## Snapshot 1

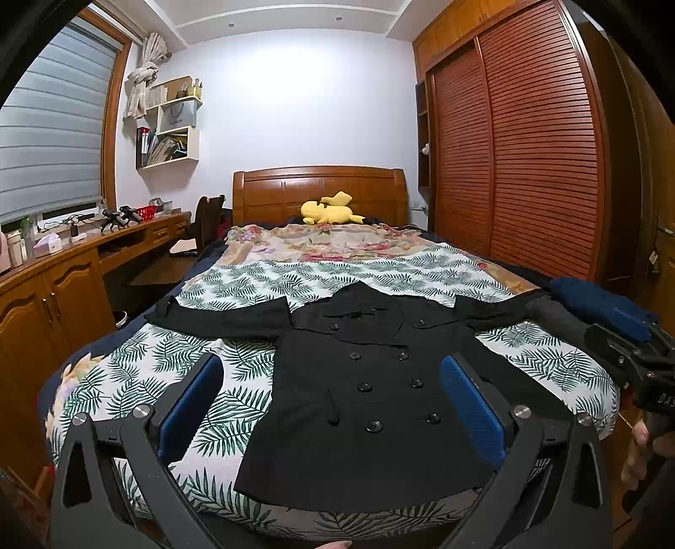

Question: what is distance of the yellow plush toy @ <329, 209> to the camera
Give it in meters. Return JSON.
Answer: {"result_m": 1.840}

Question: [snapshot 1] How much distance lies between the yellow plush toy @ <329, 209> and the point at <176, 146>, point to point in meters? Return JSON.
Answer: {"result_m": 1.381}

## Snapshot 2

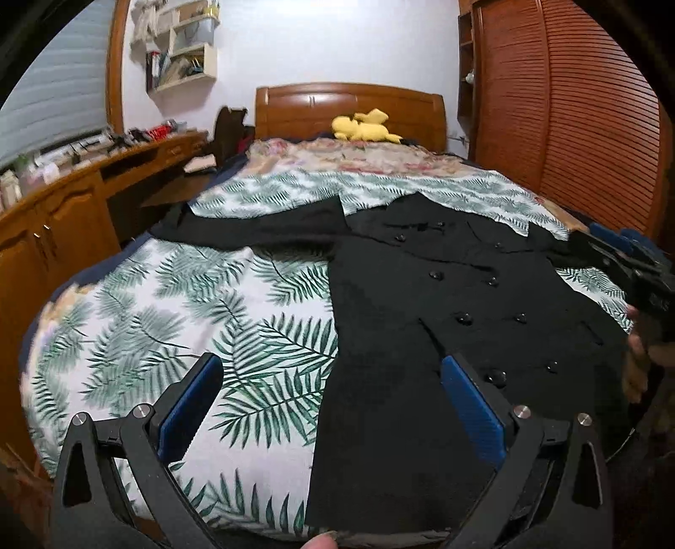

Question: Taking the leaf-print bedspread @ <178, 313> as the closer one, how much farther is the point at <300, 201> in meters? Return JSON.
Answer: {"result_m": 0.334}

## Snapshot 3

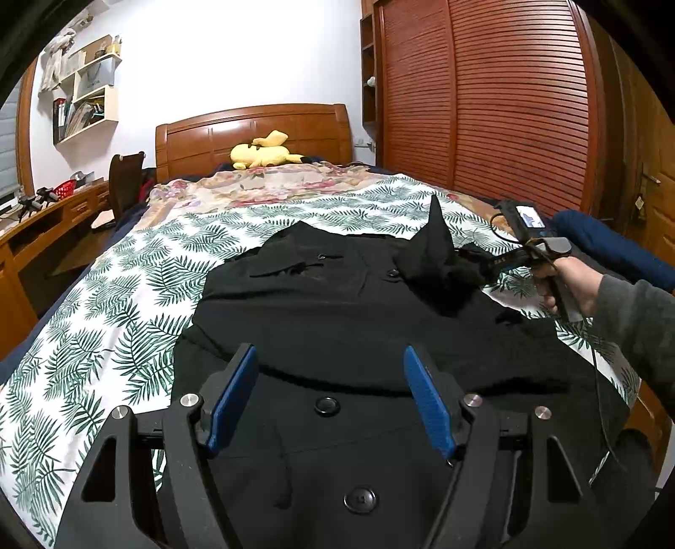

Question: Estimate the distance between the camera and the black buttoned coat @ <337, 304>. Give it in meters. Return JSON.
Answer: {"result_m": 0.350}

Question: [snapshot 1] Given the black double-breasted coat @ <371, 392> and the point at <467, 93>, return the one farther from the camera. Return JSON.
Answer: {"result": "point at <467, 93>"}

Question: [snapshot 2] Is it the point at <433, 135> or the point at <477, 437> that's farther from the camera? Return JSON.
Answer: {"result": "point at <433, 135>"}

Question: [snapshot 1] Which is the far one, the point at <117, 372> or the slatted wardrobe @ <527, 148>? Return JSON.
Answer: {"result": "slatted wardrobe @ <527, 148>"}

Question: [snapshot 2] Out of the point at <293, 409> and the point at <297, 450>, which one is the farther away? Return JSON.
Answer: {"result": "point at <293, 409>"}

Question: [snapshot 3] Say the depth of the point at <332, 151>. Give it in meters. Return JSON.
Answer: {"result_m": 1.765}

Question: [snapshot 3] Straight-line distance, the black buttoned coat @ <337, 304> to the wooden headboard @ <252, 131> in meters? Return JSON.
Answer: {"result_m": 1.679}

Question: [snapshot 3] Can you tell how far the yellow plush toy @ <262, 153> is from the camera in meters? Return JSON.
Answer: {"result_m": 1.436}

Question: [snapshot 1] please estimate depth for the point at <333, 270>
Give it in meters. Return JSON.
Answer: {"result_m": 1.041}

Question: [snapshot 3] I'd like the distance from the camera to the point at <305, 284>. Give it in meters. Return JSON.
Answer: {"result_m": 0.403}

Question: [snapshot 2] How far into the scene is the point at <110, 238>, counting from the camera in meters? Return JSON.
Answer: {"result_m": 0.800}

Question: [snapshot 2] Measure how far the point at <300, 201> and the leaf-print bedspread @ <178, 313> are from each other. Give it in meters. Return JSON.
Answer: {"result_m": 0.423}

